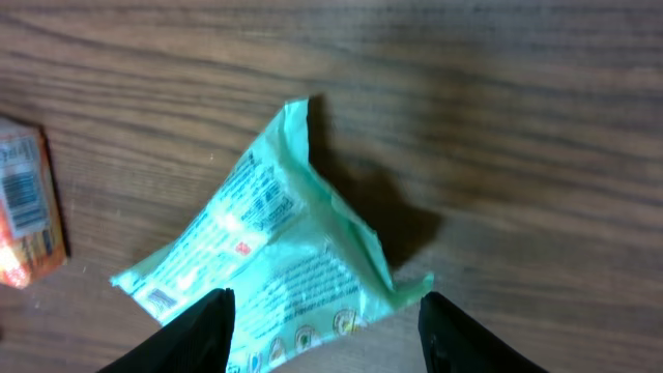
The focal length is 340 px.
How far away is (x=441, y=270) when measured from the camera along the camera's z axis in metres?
0.13

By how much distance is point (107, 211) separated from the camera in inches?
6.29

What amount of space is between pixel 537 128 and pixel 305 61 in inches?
3.04

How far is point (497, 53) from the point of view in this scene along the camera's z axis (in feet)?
0.33

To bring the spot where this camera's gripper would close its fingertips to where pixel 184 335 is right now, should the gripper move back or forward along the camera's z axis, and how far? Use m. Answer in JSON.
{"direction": "back", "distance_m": 0.028}

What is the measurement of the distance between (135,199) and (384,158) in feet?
0.38

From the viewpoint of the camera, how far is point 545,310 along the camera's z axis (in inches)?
4.81

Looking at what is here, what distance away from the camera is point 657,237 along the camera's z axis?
0.345 ft

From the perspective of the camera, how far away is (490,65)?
10.1 centimetres

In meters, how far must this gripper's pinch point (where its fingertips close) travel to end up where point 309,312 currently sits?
0.03

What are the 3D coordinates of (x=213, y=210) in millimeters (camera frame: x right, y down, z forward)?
(-40, 9, 118)

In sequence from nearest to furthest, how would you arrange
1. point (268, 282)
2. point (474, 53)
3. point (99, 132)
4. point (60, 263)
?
point (474, 53)
point (268, 282)
point (99, 132)
point (60, 263)

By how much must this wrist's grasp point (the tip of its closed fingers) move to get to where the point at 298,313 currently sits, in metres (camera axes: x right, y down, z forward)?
(-0.011, 0.012, 0.027)

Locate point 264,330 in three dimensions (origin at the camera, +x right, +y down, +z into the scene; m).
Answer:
(-0.025, 0.056, 0.129)

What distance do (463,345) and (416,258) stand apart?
0.06 metres

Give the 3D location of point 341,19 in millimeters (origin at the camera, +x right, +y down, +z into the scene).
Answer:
(4, -53, 106)

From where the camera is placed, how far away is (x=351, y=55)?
0.11 meters

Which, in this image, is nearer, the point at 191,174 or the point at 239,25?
the point at 239,25

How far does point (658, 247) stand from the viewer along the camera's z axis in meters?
0.11

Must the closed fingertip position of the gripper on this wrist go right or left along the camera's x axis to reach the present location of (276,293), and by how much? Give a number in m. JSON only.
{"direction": "left", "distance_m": 0.019}

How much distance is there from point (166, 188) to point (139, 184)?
14 mm

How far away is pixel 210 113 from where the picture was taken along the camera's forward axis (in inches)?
5.07

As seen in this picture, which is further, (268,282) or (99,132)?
(99,132)

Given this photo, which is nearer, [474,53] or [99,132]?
[474,53]

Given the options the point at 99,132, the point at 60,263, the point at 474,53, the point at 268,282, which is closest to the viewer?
the point at 474,53

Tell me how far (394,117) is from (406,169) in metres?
0.02

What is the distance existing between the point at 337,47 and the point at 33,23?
126 mm
